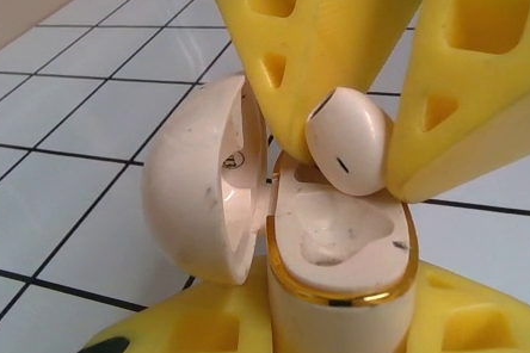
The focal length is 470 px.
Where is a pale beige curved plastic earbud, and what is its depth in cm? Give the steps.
Location: (346, 128)
Endpoints: (340, 189), (354, 90)
Span in the image = √((354 - 340)² + (189 - 90)²) = 100 px
Physical span ≈ 1.6 cm
Distance from the camera = focal length × physical span / span in the image = 470 × 1.6 / 100 = 7.5 cm
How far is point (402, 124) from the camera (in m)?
0.071
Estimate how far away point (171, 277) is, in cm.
26.4
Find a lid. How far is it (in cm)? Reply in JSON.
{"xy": [203, 185], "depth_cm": 5.7}
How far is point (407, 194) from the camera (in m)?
0.076
